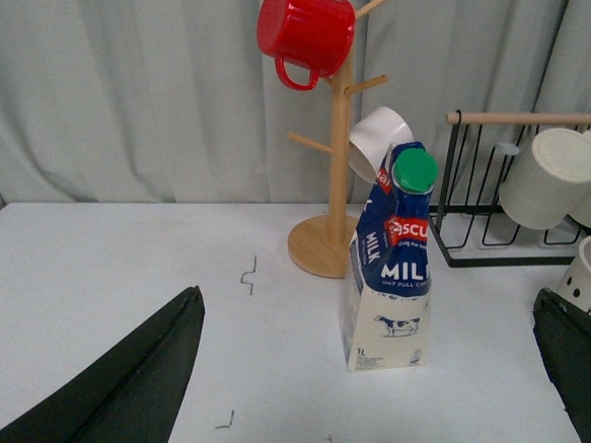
[INFO] gripper centering move for the cup @ (305, 26): left 2 cm, then up 3 cm
[INFO] the cap @ (416, 166) side-to-side offset from the gripper axis: right 5 cm
[INFO] the cap @ (416, 166) depth from viewpoint: 28 cm
[INFO] the cup @ (305, 26) along-axis offset from fingertips: 29 cm
